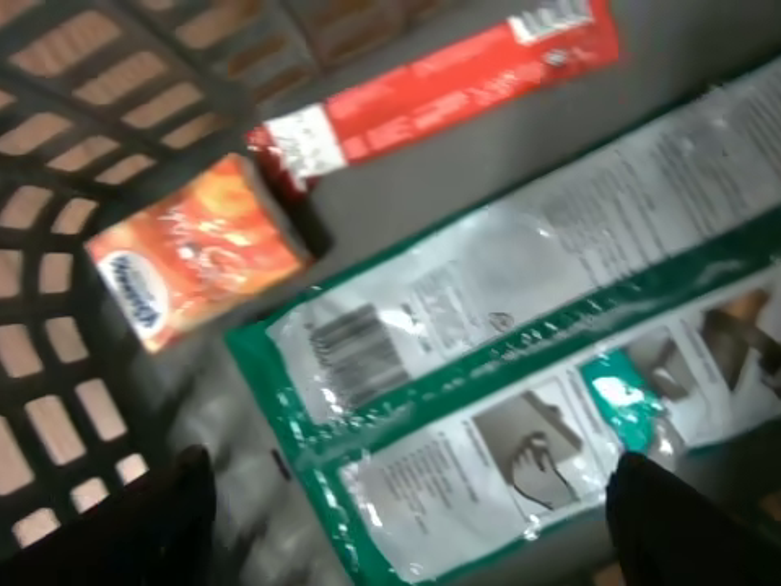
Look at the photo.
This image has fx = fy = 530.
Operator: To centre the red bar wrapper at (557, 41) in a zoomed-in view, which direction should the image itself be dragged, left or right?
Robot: Left.
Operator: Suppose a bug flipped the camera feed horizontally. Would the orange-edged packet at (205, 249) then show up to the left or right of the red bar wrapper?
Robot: Right.
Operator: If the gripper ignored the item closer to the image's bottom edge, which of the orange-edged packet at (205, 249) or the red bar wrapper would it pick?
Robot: The red bar wrapper.
